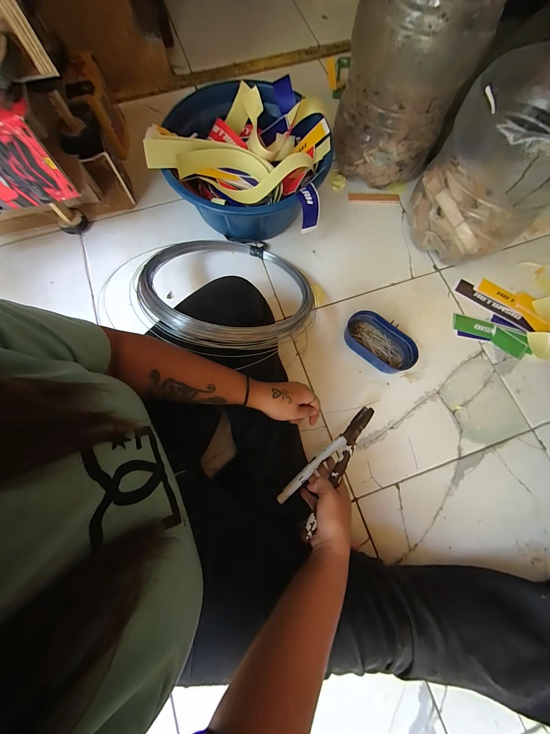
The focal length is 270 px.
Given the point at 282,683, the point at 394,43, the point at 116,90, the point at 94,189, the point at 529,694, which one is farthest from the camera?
the point at 116,90

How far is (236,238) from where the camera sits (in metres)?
0.637

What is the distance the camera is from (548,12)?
23.44 inches

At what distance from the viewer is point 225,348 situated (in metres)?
0.426

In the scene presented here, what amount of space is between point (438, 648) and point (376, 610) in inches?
4.46

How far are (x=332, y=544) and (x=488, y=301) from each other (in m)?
0.652

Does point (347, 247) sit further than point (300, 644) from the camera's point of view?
Yes

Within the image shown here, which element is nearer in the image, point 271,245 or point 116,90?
point 271,245

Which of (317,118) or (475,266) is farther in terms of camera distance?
(475,266)

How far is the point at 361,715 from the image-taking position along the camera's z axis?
426mm

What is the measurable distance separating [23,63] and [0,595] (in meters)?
0.667

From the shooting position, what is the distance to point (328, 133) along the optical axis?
56.1 centimetres

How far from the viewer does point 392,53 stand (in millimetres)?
452

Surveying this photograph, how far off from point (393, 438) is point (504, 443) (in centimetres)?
22.5

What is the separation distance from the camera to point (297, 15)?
89.3 centimetres

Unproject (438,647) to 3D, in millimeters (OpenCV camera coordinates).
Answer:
(223, 381, 361)

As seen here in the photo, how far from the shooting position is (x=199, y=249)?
23.97 inches

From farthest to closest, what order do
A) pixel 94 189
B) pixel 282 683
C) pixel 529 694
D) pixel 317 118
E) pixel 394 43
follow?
pixel 94 189 > pixel 317 118 > pixel 394 43 > pixel 529 694 > pixel 282 683

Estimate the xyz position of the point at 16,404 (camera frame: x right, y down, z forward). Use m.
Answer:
(-0.162, 0.024, 0.166)

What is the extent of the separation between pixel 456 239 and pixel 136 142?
878 millimetres

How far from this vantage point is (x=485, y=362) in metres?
0.590

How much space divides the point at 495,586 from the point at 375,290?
0.588 meters

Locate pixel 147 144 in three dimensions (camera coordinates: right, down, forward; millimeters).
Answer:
(-233, -406, 485)
